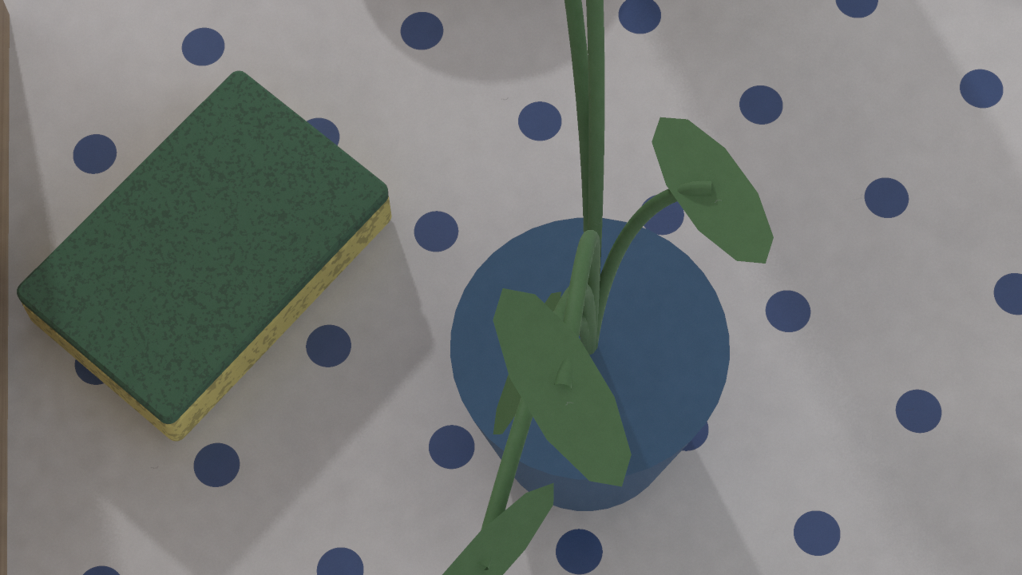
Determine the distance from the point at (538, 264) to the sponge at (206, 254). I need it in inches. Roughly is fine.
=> about 5 inches
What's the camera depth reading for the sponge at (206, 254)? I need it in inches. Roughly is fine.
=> about 31 inches
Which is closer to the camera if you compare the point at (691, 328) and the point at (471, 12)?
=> the point at (691, 328)
